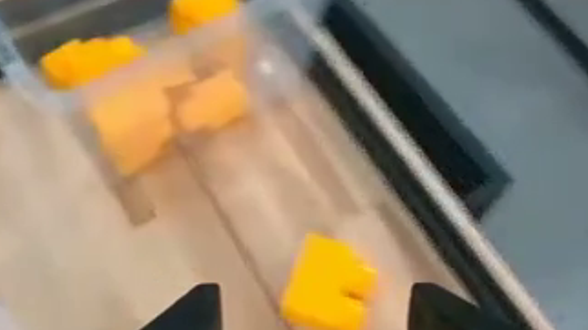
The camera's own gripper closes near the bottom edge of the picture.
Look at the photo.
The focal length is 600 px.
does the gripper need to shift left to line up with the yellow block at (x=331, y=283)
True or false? False.
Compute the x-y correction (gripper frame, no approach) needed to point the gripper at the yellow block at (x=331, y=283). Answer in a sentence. It's 0.032 m right and 0.149 m down in the gripper's frame.
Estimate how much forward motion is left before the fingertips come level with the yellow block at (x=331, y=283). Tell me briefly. 0.298 m in the pointing direction.
